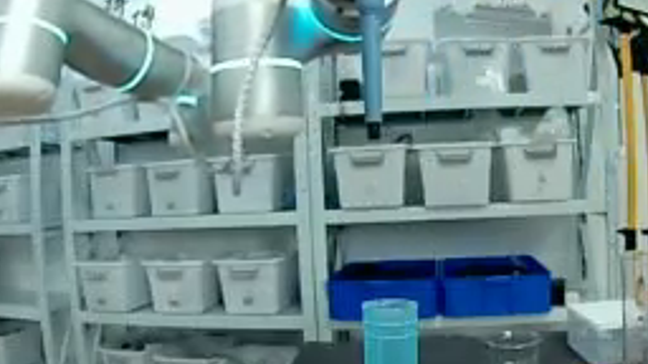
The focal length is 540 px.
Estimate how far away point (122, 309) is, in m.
2.120
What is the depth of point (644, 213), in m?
2.415
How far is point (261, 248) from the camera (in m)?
2.534
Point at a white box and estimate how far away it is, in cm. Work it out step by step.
Pixel: (370, 173)
Endpoints: (337, 175), (403, 175)
Span in pixels = 403 - 337 = 66 px
Real span ≈ 24.6 cm
Depth = focal length * real span / span in pixels = 540 * 24.6 / 66 = 201.3 cm
